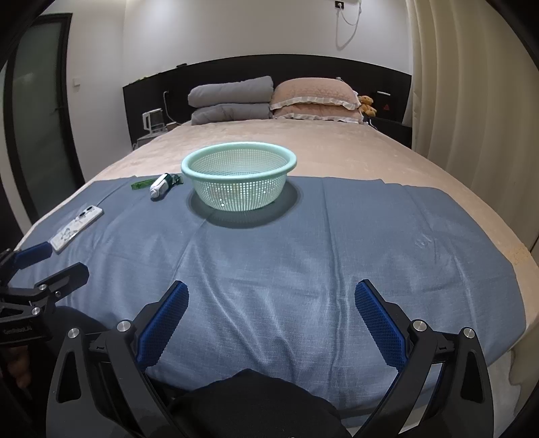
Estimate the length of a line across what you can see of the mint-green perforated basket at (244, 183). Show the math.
Physical size ≈ 14.4 cm
Edge pixels: (192, 180), (287, 173)
Size in the image = sqrt((287 - 192)^2 + (180 - 173)^2) = 95 px
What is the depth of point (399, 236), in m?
0.277
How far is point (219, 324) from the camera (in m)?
0.191
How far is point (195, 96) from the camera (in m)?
1.250
